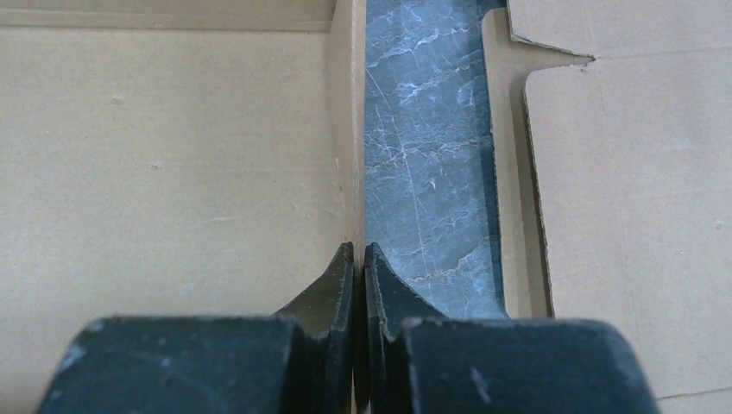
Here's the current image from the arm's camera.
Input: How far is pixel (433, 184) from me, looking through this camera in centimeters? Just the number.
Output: 19.0
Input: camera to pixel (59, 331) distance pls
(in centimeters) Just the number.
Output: 16.5
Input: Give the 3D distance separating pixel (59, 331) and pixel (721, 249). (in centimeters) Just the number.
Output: 32.8
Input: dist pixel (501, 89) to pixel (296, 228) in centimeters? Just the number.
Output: 12.1
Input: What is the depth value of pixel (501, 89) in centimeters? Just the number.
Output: 18.3
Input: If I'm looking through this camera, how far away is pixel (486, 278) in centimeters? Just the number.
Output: 18.9
